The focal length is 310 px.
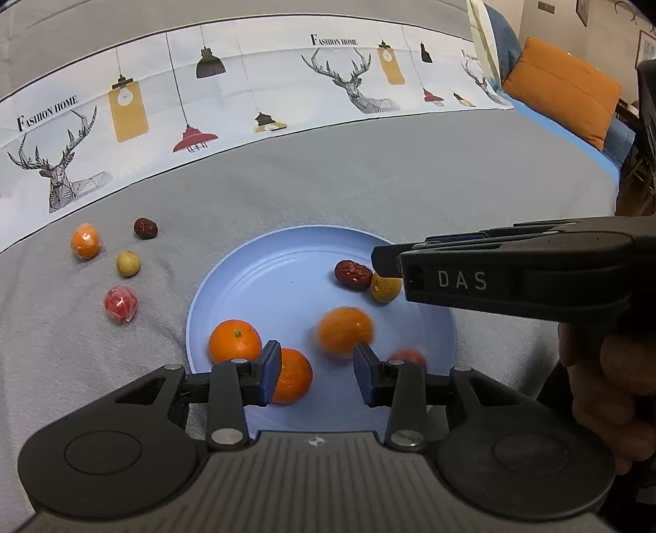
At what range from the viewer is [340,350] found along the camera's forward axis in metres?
0.21

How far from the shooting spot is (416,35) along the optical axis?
0.65 metres

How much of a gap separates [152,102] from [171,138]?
0.287ft

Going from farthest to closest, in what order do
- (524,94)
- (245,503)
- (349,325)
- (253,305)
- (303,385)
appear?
1. (524,94)
2. (253,305)
3. (349,325)
4. (303,385)
5. (245,503)

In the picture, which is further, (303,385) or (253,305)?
(253,305)

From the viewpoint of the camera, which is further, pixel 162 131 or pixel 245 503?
pixel 162 131

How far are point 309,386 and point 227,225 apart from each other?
20.5cm

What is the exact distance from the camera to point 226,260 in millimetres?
252

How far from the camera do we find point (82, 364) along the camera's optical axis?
0.649 feet

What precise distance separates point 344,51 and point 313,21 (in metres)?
0.10

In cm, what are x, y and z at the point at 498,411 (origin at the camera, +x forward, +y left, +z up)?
(6.3, -4.6, -3.6)

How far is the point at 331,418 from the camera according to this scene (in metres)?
0.19

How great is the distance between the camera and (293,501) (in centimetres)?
4.2

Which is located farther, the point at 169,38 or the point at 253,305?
the point at 169,38

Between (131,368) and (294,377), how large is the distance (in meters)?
0.14

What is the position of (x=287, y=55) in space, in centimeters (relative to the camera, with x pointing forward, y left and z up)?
(51.6, 6.6, 45.3)

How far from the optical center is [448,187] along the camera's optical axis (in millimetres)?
394

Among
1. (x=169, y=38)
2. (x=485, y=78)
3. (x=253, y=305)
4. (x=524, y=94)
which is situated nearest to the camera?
(x=253, y=305)

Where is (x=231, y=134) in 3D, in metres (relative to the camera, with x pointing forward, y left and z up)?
(0.483, 0.154, 0.243)

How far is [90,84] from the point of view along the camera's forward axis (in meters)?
0.35

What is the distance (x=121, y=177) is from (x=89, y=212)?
8.9 cm

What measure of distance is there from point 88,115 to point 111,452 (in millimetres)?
584

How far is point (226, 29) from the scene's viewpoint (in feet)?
1.43
